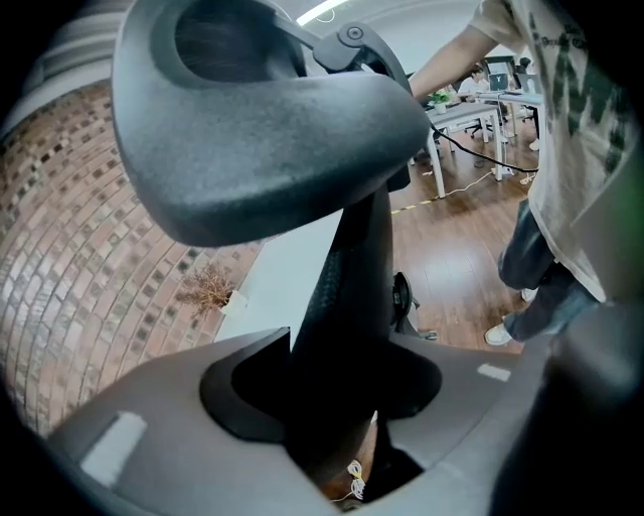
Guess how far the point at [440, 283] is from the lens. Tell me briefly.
I'd say 905 mm.

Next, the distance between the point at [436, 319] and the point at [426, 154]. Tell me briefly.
2655 mm

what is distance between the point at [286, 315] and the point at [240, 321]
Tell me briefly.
Somewhere around 257 mm.

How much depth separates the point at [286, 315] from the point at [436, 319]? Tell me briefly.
The point at [436, 319] sits 326 mm further back.

